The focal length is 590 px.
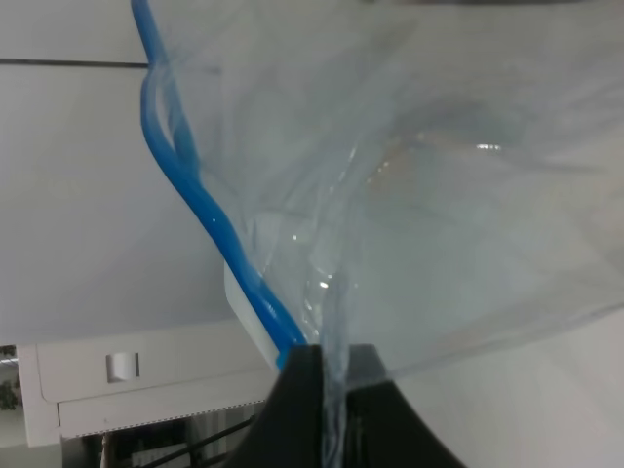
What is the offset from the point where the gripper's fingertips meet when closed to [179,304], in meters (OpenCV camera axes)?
(-0.195, 0.067, 0.740)

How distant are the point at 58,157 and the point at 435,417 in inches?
21.03

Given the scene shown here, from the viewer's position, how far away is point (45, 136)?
0.681 m

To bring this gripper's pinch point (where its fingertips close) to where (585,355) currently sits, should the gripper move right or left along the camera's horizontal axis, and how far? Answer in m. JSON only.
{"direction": "right", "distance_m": 0.122}

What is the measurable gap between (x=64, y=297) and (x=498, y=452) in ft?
2.037

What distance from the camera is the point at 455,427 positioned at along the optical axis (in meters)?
0.365

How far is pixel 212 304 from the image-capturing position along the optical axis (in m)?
0.885

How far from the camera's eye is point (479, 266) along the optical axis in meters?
0.306

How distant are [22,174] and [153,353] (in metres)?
0.334

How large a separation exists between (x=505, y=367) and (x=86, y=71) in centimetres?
55.6

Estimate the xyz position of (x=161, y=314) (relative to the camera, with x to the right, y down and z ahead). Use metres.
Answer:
(-0.216, 0.111, 0.856)

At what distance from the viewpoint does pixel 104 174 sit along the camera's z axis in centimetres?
72.0

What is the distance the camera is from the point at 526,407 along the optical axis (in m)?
0.313

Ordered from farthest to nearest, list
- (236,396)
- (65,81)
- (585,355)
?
(236,396)
(65,81)
(585,355)

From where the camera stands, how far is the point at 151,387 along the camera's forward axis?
90.9 cm

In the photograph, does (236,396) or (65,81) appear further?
(236,396)

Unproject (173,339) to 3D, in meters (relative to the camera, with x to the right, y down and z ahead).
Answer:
(-0.208, 0.155, 0.896)

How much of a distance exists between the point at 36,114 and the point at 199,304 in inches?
13.64

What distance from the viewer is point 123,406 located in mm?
115

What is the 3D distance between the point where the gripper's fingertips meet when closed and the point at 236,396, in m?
0.885

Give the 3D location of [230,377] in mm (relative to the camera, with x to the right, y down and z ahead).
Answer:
(-128, 227, 955)

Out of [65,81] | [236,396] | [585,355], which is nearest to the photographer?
[585,355]

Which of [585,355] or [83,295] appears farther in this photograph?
[83,295]

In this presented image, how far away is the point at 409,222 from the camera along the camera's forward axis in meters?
0.338

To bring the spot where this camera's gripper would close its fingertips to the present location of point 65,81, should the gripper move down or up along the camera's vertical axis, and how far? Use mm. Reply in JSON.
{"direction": "up", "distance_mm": 205}

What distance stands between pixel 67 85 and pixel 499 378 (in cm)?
56.2
